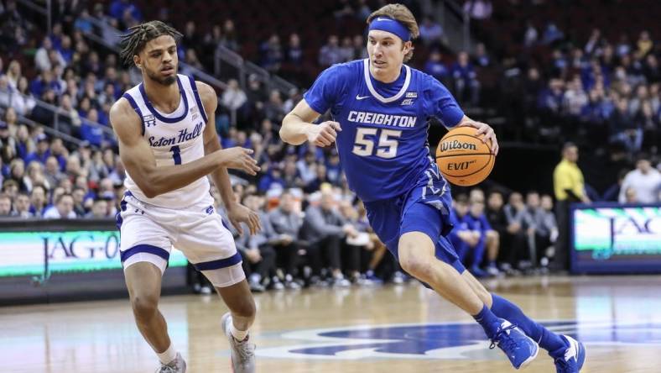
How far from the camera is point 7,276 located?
12398mm

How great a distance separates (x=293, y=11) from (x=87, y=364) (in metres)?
17.9

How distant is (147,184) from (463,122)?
194cm

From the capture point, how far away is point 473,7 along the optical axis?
2666cm

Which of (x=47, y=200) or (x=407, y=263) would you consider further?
(x=47, y=200)

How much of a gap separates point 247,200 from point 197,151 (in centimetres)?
810

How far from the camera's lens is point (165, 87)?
20.0 ft

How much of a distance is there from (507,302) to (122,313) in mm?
6365

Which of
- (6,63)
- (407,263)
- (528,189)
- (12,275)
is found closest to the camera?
(407,263)

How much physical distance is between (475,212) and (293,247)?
3.54 meters

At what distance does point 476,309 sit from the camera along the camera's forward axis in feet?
18.8

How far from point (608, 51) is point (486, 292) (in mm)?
19263

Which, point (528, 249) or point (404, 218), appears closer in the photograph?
point (404, 218)

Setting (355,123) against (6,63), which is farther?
(6,63)

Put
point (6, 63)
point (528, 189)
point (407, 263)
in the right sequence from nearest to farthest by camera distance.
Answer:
point (407, 263)
point (6, 63)
point (528, 189)

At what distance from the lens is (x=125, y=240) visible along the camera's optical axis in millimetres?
6066

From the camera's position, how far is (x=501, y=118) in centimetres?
2156

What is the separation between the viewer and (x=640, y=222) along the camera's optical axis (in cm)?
1670

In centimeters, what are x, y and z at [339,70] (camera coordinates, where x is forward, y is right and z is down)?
(634, 5, -70)

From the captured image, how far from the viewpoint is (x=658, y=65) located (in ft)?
77.1

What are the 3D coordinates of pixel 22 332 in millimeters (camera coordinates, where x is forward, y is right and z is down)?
(9688, -2850, 1346)

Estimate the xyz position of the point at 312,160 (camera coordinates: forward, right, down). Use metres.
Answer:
(17.88, -0.31, -0.44)

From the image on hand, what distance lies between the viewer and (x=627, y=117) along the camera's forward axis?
68.1ft
